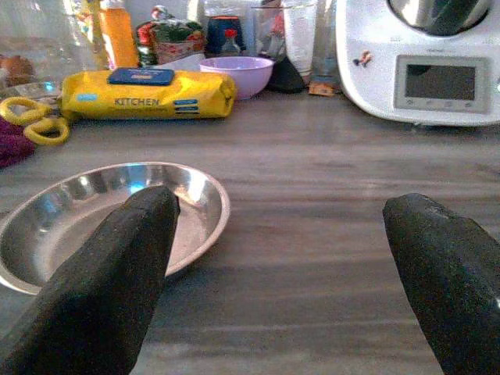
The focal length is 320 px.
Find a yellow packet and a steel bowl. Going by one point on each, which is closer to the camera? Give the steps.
Yellow packet: at (197, 94), depth ≈ 43.6 cm
Steel bowl: at (48, 228), depth ≈ 23.2 cm
Compare the depths: 23.2 < 43.6
Answer: steel bowl
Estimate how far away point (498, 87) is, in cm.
41.7
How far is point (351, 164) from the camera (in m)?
0.354
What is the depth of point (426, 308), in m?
0.078
